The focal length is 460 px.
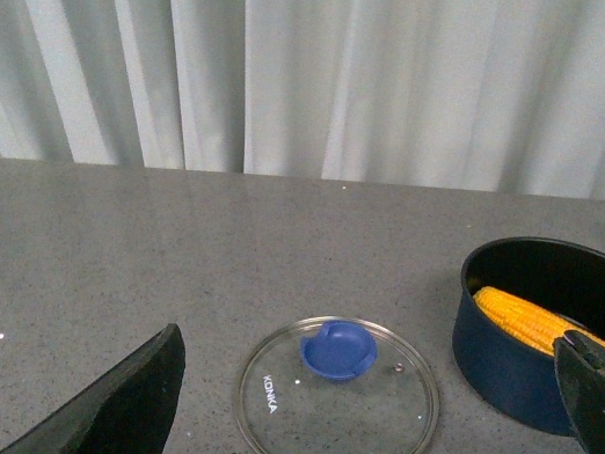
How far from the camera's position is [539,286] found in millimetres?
453

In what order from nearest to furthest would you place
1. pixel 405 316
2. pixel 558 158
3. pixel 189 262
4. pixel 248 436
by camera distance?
pixel 248 436
pixel 405 316
pixel 189 262
pixel 558 158

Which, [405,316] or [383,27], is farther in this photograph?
[383,27]

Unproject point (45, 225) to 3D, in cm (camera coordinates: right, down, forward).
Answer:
(-35.0, -0.2, 64.4)

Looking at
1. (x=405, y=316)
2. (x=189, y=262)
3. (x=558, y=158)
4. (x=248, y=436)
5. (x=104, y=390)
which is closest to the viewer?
(x=104, y=390)

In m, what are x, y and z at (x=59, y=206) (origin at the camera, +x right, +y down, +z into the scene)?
(-0.355, -0.029, 0.692)

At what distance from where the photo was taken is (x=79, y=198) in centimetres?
71.4

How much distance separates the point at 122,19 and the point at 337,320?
1.654 feet

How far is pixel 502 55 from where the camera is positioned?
62.2cm

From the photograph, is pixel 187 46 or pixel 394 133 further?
pixel 394 133

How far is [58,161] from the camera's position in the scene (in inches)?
33.59

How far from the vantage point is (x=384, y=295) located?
49.7cm

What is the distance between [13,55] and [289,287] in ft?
1.973

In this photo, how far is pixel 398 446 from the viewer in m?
0.336

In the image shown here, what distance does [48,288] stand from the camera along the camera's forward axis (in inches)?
20.39

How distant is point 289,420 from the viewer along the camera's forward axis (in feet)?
1.175

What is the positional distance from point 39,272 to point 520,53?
666 mm

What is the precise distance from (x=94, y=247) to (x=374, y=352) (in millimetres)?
404

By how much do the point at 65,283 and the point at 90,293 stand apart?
1.64 inches

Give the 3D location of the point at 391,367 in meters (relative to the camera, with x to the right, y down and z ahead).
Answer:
(0.079, 0.126, 0.405)

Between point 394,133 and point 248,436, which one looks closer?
point 248,436

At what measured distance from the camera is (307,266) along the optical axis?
0.545 m

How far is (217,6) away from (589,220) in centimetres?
60.1
